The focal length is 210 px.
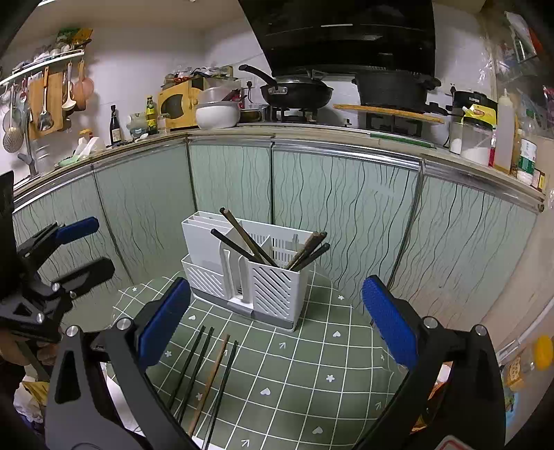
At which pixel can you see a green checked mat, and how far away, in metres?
(312,363), 0.309 metres

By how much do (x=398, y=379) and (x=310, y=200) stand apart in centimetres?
54.3

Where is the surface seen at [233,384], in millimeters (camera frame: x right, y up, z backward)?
(-68, -270, -271)

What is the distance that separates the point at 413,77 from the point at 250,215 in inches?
31.86

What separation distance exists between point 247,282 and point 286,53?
3.733 ft

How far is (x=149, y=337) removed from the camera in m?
0.063

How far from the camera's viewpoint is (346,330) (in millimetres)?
368

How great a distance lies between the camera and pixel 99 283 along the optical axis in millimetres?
109

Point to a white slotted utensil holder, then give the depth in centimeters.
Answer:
(253, 273), 32.8 centimeters

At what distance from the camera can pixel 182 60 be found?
43.73 inches

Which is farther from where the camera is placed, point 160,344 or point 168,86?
point 168,86

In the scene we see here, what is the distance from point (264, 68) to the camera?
1.083 metres

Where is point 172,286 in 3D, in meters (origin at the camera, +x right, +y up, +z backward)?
(-0.052, -0.033, -0.096)

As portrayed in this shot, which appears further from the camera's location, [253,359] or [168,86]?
[168,86]

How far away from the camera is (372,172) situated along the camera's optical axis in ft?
1.674

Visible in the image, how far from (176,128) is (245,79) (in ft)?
1.849

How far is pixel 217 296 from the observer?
1.318ft

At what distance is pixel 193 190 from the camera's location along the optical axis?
0.970 meters

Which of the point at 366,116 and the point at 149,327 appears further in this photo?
the point at 366,116
